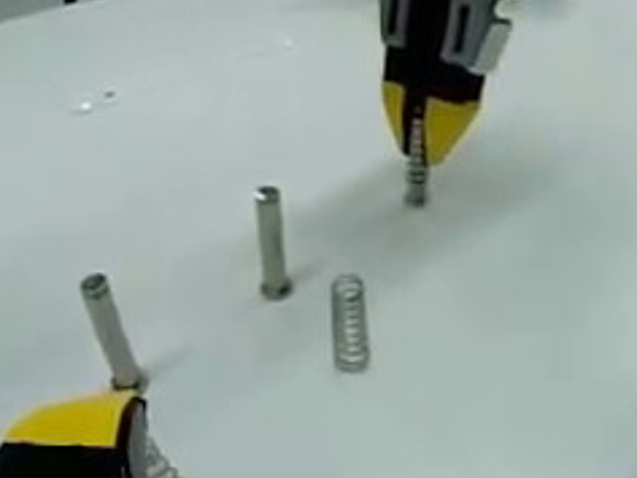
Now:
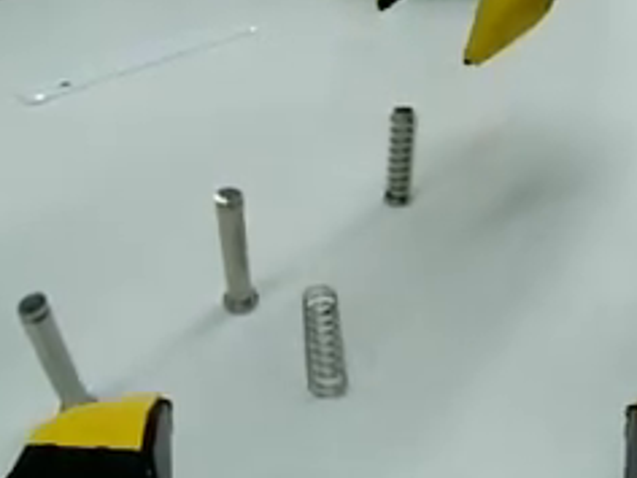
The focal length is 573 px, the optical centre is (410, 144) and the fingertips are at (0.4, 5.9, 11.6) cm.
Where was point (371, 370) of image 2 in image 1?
[393, 350]
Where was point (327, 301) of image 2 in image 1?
[354, 288]
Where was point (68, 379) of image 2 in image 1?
[122, 353]
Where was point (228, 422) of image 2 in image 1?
[262, 397]
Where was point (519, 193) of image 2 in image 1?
[535, 193]
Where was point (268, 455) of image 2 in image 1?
[299, 423]
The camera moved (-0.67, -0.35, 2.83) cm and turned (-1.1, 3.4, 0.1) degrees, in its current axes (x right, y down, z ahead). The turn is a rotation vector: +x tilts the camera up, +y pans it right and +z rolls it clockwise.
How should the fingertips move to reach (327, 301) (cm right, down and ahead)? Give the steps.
Same point in image 1: (354, 288)
Lens distortion: small
Corrected for the turn = (354, 288) rotated by (1.1, -3.4, -0.1) degrees = (320, 278)
Parallax in y = 278 − 301 = -23 px
Pixels from centre = 278 − 144 = 134 px
Depth = (focal length × move down − pixels from centre × move ahead) / parallax = (573 × (-0.35) − 134 × 2.83) / (-23) = (-200.55 − 379.22) / (-23) = -579.77 / (-23) = 25.2 cm
Right of the camera ≈ -3.8 cm
Down from the camera ≈ 7.1 cm
From the fingertips = (right, down, depth) − fingertips = (-3.8, 7.1, 25.2) − (0.4, 5.9, 11.6) = (-4.2, 1.2, 13.6) cm
Between the fingers? no
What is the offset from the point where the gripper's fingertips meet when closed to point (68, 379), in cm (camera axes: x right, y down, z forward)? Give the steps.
Same point in image 1: (122, 353)
Lens distortion: too large to triangulate
Depth by eye ≈ 16.5 cm
Right of the camera ≈ -12.1 cm
Down from the camera ≈ 8.3 cm
From the fingertips = (right, down, depth) − fingertips = (-12.1, 8.3, 16.5) − (0.4, 5.9, 11.6) = (-12.5, 2.4, 4.9) cm
Between the fingers? no
